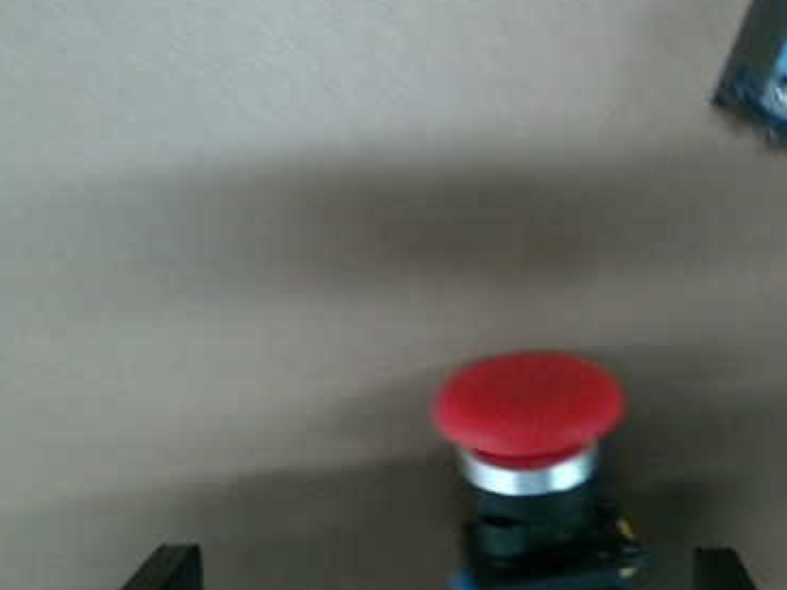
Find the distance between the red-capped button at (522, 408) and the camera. Around 16.9cm.
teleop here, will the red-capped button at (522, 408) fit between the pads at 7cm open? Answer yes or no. Yes.
